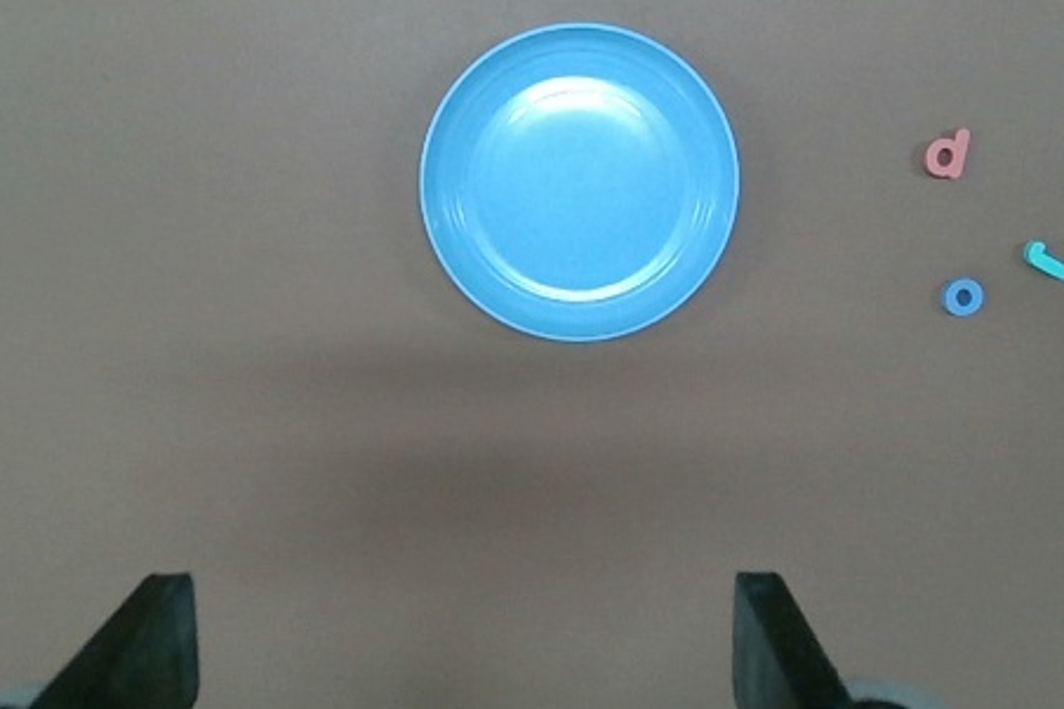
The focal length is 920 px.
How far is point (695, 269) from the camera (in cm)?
57.3
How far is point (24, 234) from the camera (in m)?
0.595
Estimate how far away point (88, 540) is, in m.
0.619
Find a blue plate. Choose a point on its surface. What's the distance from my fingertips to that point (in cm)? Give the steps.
Where the fingertips would meet: pixel (467, 593), depth ≈ 16.4 cm
Blue plate: pixel (577, 180), depth ≈ 58.3 cm
Ahead = object depth - fingertip depth = 58.3 - 16.4 = 41.9 cm
Right of the fingertips ≈ 4.4 cm
Down from the fingertips ≈ -10.6 cm
Total distance = √(ahead² + right² + down²) = √(41.9² + 4.4² + (-10.6)²) = 43.4 cm
